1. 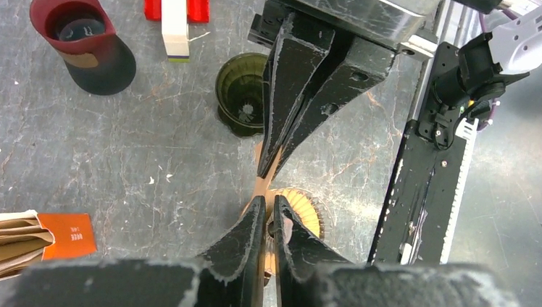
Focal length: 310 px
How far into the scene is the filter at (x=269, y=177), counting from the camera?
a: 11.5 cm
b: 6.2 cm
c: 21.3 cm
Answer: c
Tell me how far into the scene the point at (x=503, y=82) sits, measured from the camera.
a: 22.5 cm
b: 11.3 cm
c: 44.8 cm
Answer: c
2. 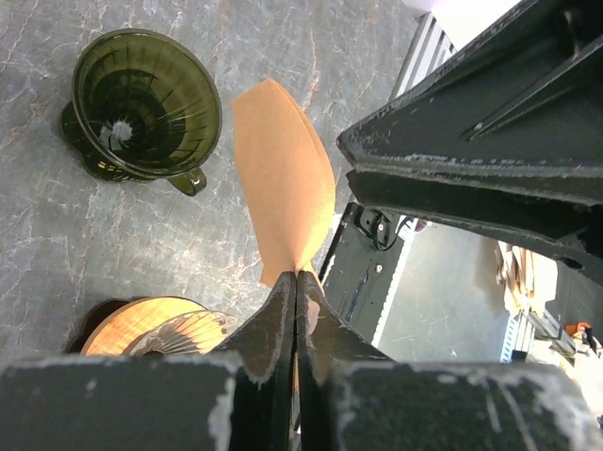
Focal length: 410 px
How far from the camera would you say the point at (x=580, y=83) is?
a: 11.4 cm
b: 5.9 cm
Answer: a
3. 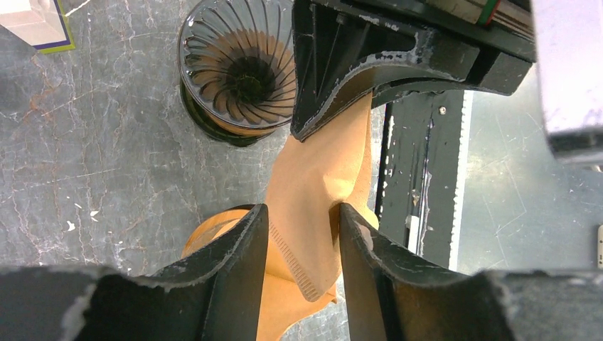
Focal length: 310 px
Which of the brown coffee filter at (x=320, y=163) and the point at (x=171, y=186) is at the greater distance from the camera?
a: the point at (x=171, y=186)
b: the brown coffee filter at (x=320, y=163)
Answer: a
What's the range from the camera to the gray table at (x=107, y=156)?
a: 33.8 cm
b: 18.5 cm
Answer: a
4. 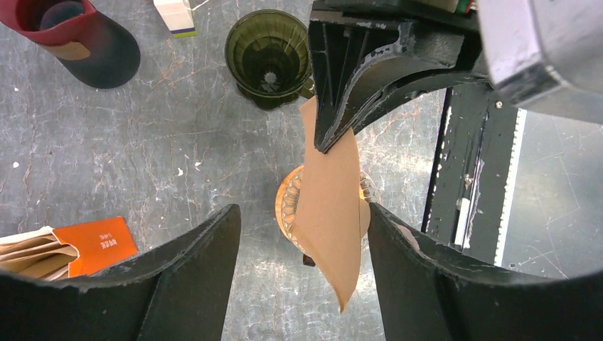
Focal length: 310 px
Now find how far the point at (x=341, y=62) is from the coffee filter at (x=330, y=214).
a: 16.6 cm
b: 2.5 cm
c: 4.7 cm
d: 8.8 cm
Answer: d
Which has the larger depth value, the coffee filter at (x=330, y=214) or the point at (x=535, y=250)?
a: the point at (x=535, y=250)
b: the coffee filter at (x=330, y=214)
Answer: a
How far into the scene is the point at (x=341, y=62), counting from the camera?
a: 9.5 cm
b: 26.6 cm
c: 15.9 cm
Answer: c
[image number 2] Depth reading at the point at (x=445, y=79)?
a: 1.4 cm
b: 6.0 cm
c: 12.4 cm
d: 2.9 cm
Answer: c
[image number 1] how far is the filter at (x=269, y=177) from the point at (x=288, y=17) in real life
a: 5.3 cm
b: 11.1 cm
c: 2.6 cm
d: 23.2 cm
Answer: b
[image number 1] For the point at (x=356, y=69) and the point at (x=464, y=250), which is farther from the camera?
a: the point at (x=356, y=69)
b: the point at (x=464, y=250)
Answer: b
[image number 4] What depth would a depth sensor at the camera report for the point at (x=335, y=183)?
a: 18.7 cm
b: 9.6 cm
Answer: a
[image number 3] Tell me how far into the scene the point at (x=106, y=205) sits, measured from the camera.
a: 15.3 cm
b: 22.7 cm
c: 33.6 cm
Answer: c
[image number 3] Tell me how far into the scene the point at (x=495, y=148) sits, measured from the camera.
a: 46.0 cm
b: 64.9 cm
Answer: a
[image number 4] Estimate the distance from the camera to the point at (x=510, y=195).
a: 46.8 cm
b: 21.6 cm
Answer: a
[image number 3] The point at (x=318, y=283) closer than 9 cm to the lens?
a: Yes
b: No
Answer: b
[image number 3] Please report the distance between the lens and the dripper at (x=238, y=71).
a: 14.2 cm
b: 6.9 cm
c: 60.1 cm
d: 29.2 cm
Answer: d
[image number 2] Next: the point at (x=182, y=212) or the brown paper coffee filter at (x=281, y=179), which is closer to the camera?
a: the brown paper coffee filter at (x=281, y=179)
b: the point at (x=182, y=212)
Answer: a
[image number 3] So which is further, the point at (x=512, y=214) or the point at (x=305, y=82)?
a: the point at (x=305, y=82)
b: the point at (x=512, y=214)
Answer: b
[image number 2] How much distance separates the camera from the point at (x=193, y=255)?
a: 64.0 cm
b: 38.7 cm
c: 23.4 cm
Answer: b
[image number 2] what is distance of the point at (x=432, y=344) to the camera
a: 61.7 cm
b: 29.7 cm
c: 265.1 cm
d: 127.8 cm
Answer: a
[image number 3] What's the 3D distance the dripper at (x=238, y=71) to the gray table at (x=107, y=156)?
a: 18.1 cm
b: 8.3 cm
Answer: a
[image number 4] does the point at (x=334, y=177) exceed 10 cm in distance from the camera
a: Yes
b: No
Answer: a
